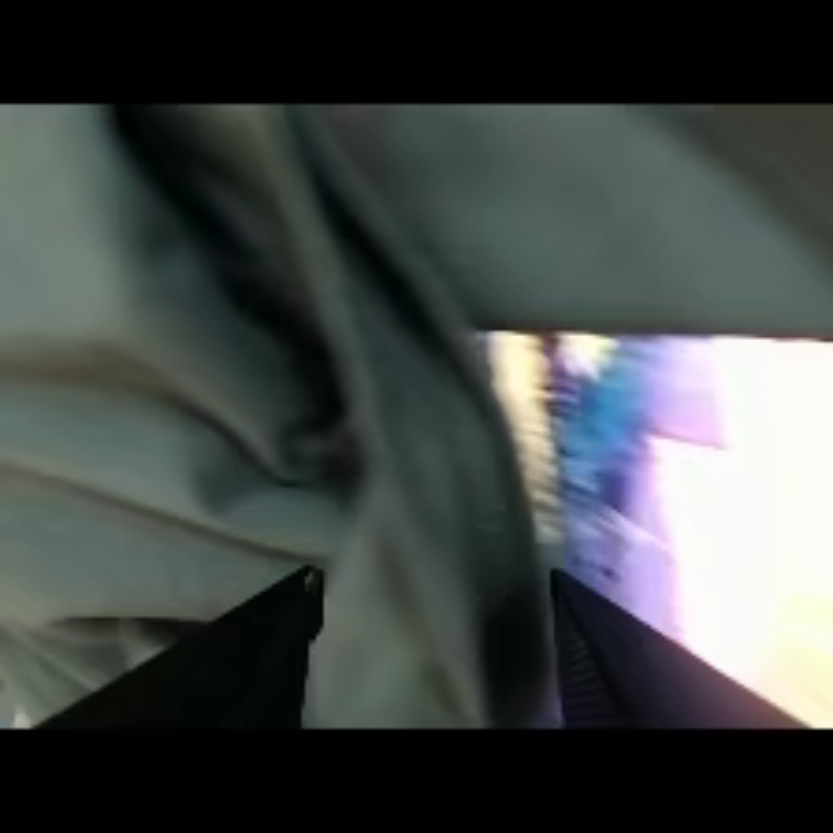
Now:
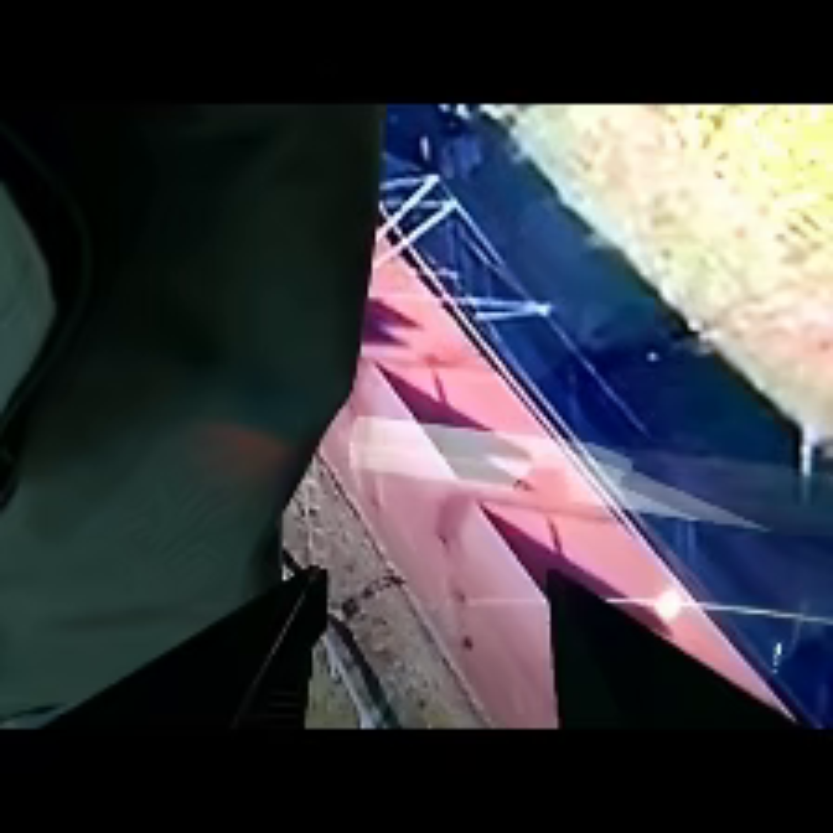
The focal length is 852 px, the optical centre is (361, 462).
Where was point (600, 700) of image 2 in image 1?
on the gripper
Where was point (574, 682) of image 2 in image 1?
on the gripper
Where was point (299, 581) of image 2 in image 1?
on the gripper
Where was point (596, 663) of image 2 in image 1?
on the gripper
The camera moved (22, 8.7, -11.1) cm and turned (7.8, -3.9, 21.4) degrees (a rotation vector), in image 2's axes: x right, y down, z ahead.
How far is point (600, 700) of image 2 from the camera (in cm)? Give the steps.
Match in image 1: it moves with the camera, so can't triangulate
Depth by eye ≈ 12.9 cm
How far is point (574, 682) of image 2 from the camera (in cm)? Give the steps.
Match in image 1: it moves with the camera, so can't triangulate
Depth by eye ≈ 14.2 cm
